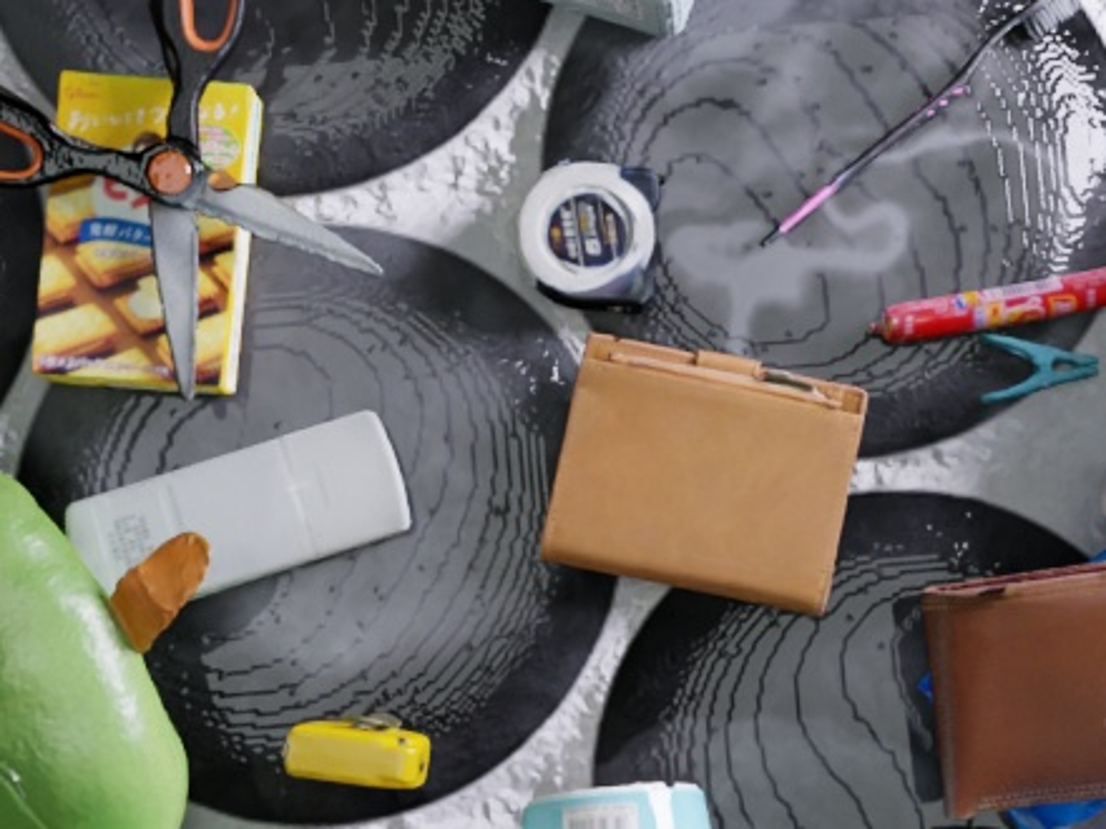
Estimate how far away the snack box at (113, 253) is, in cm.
103.8
